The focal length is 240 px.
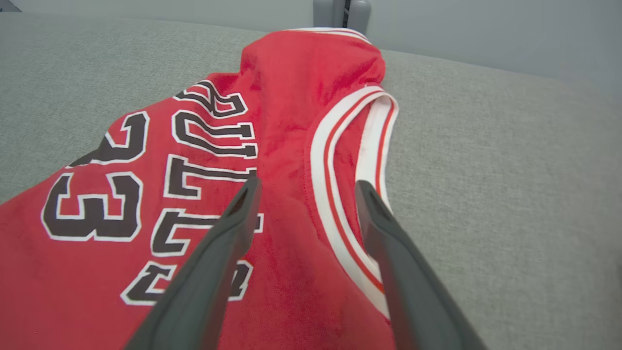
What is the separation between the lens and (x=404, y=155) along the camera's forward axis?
175mm

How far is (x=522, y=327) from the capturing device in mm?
133

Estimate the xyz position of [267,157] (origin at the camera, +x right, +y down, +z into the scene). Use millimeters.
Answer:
(-29, -10, 160)

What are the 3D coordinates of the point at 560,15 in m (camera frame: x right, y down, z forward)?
(0.398, -0.247, 0.347)

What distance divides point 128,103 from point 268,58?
12.8 cm

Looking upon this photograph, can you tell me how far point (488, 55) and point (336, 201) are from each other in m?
0.50

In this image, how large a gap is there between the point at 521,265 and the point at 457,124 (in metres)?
0.11

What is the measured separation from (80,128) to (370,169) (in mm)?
233

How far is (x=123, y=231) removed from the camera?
13.3 centimetres

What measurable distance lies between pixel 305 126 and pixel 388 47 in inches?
16.92

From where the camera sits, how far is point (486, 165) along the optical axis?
0.567 feet

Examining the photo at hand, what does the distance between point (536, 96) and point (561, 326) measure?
187 millimetres

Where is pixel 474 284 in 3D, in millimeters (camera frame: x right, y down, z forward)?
(101, 69, 142)

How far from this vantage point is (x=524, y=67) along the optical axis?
17.41 inches

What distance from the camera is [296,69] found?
175 mm

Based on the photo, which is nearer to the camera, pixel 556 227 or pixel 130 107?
pixel 556 227

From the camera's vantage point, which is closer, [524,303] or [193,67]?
[524,303]

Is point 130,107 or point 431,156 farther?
point 130,107

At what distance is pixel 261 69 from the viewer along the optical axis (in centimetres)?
17.5

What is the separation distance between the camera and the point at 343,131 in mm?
168

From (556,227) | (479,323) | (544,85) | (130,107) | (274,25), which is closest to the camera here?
(479,323)

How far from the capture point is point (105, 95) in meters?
0.20

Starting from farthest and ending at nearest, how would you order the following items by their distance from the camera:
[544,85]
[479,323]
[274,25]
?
[274,25] > [544,85] > [479,323]
